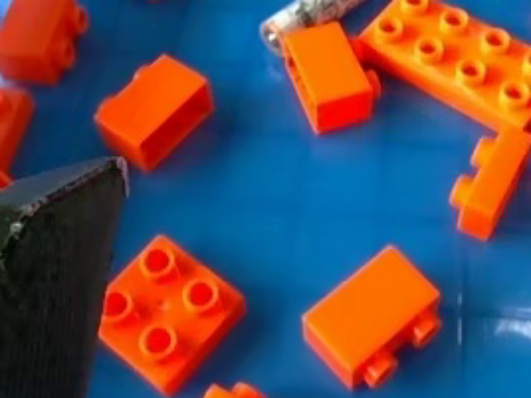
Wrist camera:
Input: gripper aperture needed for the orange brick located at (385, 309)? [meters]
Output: Around 0.021 meters, I'd say.
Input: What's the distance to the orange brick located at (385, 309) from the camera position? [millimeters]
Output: Maybe 189 millimeters.
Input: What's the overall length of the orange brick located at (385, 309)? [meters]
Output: It comes to about 0.031 meters.
